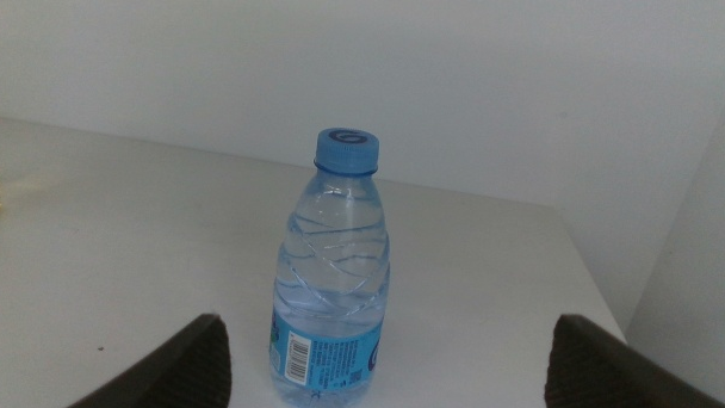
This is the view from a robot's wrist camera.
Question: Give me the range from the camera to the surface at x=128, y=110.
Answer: 65.6 centimeters

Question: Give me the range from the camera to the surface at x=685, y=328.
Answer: 60.3 centimeters

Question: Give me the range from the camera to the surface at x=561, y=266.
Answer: 52.5 centimeters

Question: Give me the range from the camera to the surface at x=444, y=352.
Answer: 38.4 centimeters

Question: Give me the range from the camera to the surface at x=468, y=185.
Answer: 65.7 centimeters

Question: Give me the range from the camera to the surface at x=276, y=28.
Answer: 59.9 centimeters

